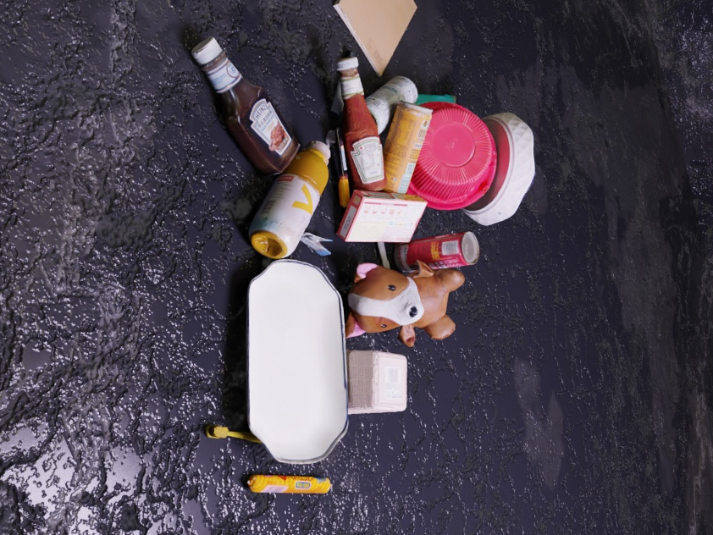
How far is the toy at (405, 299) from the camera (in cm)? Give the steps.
Opposite edges: (352, 285), (463, 284)
True size parallel to the image plane ≈ 16.8 cm
Apparent size = √((463 - 352)² + (285 - 284)²) = 111 px
Focal length ≈ 780 px
Distance = focal length × true size / apparent size = 780 × 16.8 / 111 = 118.1 cm
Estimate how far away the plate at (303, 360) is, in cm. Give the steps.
Opposite edges: (294, 260), (298, 463)
True size parallel to the image plane ≈ 26.9 cm
Apparent size = √((298 - 294)² + (463 - 260)²) = 203 px
Distance = focal length × true size / apparent size = 780 × 26.9 / 203 = 103.4 cm
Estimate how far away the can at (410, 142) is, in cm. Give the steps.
Opposite edges: (416, 105), (388, 192)
True size parallel to the image plane ≈ 14.7 cm
Apparent size = √((416 - 388)² + (192 - 105)²) = 91 px
Distance = focal length × true size / apparent size = 780 × 14.7 / 91 = 126.0 cm
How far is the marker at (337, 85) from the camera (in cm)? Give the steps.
Opposite edges: (351, 51), (330, 113)
True size parallel to the image plane ≈ 10.4 cm
Apparent size = √((351 - 330)² + (113 - 51)²) = 65 px
Distance = focal length × true size / apparent size = 780 × 10.4 / 65 = 124.8 cm
